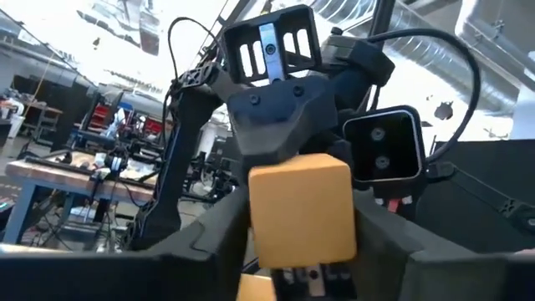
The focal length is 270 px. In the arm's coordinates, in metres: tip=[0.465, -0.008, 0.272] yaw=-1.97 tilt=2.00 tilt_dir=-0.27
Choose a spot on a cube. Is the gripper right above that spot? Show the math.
Cube: pixel (302, 209)
Where the gripper would land: (294, 200)
Offset right in the picture ≈ 0.000 m
Offset up in the picture ≈ -0.026 m
Picture right, in the arm's axes = (cos(yaw), sin(yaw)) = (cos(-1.97), sin(-1.97)) = (-0.389, -0.921)
Picture up, in the arm's axes = (-sin(yaw), cos(yaw)) = (0.921, -0.389)
Move = offset right × picture right + offset up × picture up = 0.000 × (-0.389, -0.921) + (-0.026) × (0.921, -0.389) = (-0.024, 0.010) m
New position = tip + move = (0.465, -0.008) + (-0.024, 0.010) = (0.441, 0.002) m
Distance to move = √((-0.024)² + 0.010²) = 0.026 m
Lined up (within 0.02 m)? 0.026 ≥ 0.02, so no
